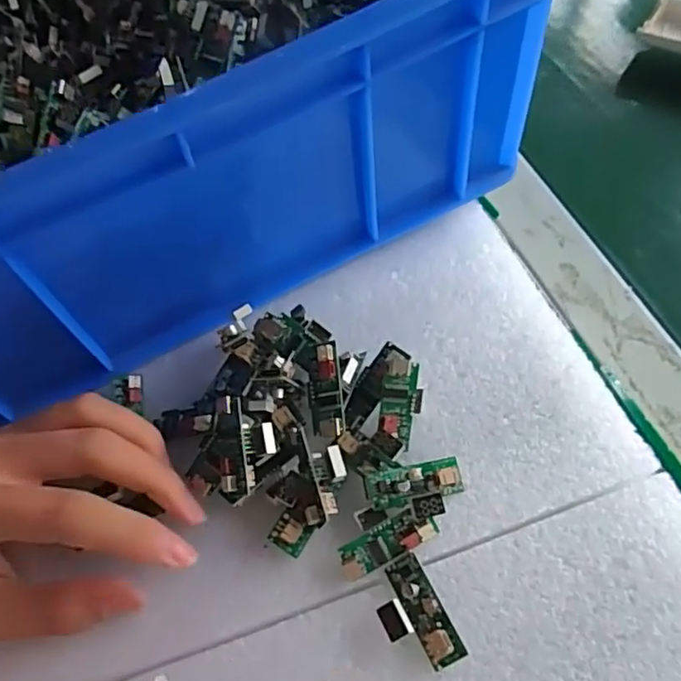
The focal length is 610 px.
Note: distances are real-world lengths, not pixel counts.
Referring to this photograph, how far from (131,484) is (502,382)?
0.161 metres

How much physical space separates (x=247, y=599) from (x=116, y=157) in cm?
17.0

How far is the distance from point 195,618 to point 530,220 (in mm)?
273

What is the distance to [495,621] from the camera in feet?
0.734

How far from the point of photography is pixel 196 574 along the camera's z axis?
9.40 inches

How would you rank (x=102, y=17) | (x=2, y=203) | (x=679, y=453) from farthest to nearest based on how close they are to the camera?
(x=102, y=17) → (x=679, y=453) → (x=2, y=203)

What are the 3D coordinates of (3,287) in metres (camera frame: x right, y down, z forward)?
(-0.127, -0.020, 0.221)

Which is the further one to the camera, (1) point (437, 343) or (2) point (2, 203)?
(1) point (437, 343)

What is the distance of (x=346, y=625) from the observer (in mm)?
226

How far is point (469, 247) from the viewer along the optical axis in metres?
0.309

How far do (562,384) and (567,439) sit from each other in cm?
2.4

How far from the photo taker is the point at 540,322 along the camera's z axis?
0.936ft

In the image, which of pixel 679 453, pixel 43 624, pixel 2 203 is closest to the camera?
pixel 2 203

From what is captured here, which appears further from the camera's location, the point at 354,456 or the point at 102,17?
the point at 102,17

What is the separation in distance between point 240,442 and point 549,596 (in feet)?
0.419

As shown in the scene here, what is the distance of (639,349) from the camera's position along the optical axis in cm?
31.2

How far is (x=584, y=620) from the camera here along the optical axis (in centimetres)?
22.2

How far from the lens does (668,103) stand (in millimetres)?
437

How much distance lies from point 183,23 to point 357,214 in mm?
125

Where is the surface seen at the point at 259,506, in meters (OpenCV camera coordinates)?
(-0.034, 0.068, 0.248)

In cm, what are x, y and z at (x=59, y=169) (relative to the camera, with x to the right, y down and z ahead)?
(-9.4, -5.7, 19.7)

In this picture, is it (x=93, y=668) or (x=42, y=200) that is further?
(x=93, y=668)

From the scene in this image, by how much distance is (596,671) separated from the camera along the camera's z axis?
215 millimetres
